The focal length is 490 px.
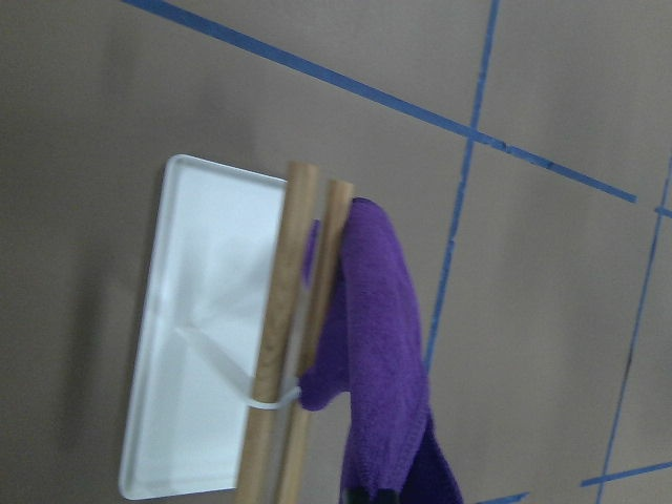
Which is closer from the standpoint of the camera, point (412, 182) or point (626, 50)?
point (412, 182)

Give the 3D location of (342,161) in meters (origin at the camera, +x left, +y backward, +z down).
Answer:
(-0.005, -0.411, -0.079)

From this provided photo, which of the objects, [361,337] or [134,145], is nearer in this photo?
[361,337]

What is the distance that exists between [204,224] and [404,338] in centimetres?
20.8

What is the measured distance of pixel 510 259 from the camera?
0.542m

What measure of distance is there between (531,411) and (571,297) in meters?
0.149

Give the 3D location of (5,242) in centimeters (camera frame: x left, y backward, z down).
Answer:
(20.0, -29.4, -0.8)

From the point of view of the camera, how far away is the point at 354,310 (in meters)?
0.203

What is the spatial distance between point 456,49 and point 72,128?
0.336 meters

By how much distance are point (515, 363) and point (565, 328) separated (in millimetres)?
97

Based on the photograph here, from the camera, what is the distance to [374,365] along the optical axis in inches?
7.26

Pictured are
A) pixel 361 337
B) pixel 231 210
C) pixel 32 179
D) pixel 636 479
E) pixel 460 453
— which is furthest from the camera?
pixel 636 479

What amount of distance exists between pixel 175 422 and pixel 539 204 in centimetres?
43.7

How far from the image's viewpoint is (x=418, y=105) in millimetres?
443

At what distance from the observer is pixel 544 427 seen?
0.619 meters

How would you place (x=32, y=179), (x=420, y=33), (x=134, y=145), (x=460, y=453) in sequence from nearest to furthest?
(x=32, y=179) → (x=134, y=145) → (x=420, y=33) → (x=460, y=453)

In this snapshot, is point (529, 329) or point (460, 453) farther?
point (529, 329)

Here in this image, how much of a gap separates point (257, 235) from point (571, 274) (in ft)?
1.383

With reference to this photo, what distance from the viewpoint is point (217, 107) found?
350mm

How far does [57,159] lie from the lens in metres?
0.302

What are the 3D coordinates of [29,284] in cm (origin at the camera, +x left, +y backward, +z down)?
(19.1, -30.4, 1.8)

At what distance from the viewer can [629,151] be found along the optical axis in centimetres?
63.4

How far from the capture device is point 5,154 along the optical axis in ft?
0.946
